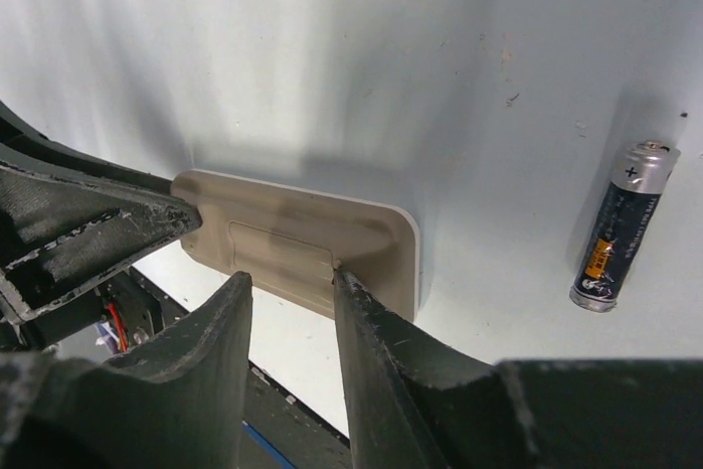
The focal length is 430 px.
[request] how long is the dark battery at pixel x=644, y=164 actually, not in the image
[1] 83 mm
[2] 43 mm
[3] 22 mm
[4] 161 mm
[reply] [2] 43 mm
